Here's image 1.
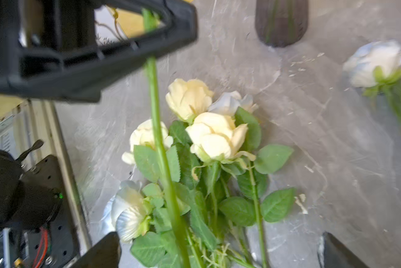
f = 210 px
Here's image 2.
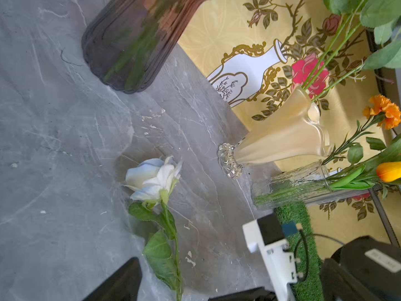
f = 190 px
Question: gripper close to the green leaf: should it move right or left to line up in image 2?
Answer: right

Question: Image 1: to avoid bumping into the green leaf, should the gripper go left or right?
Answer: left

